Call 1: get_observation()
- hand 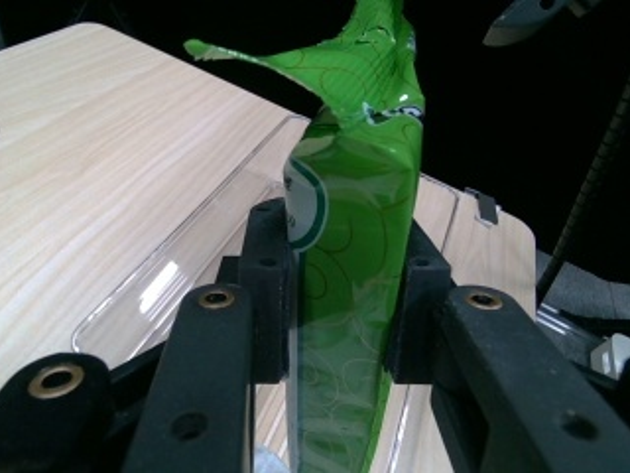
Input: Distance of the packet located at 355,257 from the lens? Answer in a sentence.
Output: It's roughly 0.080 m from the lens.
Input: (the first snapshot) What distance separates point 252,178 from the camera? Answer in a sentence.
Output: The camera is 0.416 m from point 252,178.
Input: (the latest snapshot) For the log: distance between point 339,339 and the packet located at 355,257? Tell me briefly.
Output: Roughly 0.021 m.
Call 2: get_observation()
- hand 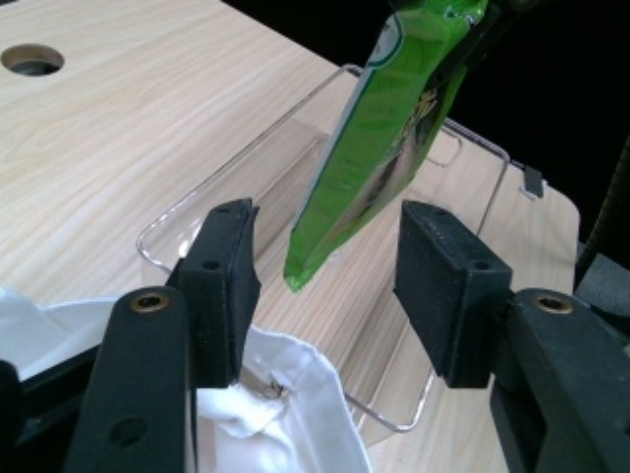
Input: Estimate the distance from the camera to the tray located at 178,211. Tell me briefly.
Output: About 0.318 m.
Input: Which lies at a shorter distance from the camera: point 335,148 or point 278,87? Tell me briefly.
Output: Point 335,148, it seems.
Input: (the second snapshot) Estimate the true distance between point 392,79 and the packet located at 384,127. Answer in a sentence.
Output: It comes to 0.015 m.
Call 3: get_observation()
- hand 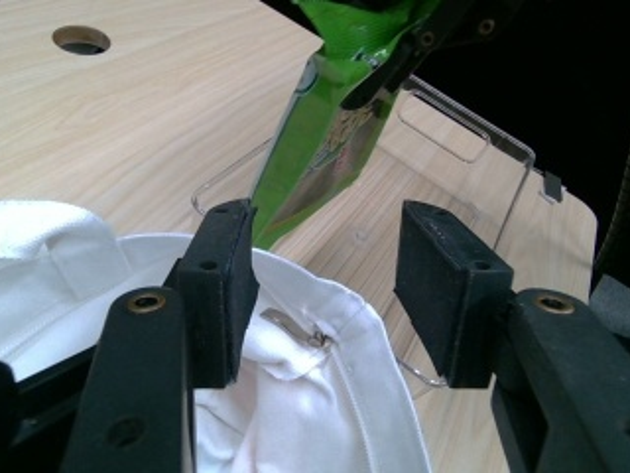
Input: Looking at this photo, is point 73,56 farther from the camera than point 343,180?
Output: Yes
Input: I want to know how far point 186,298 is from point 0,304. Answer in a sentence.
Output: The distance is about 0.118 m.
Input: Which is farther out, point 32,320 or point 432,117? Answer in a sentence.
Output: Point 432,117 sits farther back.
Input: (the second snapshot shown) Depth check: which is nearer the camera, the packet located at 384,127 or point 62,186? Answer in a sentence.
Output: The closer one is the packet located at 384,127.
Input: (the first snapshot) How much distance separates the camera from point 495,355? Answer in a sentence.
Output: I'd estimate 0.063 m.
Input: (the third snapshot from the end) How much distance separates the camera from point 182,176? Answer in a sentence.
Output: It's roughly 0.389 m from the lens.
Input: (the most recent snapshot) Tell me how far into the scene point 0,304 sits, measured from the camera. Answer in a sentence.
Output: It's about 0.152 m away.
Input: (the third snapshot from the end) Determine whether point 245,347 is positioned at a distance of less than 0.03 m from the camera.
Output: No
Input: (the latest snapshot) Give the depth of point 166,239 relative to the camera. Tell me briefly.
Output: 0.164 m or so.
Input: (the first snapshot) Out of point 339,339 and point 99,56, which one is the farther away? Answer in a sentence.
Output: My answer is point 99,56.
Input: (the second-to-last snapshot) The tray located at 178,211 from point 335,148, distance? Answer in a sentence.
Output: It comes to 0.199 m.
